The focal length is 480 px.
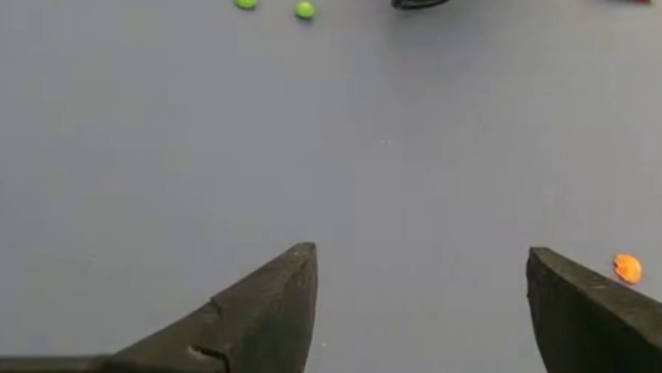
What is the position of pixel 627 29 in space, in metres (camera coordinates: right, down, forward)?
(0.276, -0.146, 0.408)

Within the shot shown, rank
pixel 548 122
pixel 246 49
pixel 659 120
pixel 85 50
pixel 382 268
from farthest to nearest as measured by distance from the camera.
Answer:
pixel 659 120, pixel 548 122, pixel 246 49, pixel 85 50, pixel 382 268

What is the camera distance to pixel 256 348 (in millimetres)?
68

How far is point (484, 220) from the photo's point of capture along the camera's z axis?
0.244 meters

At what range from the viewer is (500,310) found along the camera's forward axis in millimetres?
215

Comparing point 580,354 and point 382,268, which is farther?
point 382,268

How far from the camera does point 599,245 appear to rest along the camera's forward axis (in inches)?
9.89

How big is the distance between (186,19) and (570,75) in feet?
0.896

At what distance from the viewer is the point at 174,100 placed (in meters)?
0.246

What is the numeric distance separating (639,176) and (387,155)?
0.582 ft

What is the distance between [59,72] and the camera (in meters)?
0.241

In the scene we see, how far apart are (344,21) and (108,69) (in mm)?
147

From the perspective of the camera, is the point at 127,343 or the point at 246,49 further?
the point at 246,49

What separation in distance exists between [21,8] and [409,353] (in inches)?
10.21

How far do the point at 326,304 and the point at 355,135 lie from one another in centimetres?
9.8

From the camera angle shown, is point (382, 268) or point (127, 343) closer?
point (127, 343)

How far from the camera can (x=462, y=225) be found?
239 millimetres

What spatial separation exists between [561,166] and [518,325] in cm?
11.9

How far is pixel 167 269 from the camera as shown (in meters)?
0.196

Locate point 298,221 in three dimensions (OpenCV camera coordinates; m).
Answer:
(-0.014, 0.016, 0.221)

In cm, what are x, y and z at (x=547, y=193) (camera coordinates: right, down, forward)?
(12.7, 0.4, 26.5)

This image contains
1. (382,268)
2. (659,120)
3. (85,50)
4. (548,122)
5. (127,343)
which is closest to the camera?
(127,343)

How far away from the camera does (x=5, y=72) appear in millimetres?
235
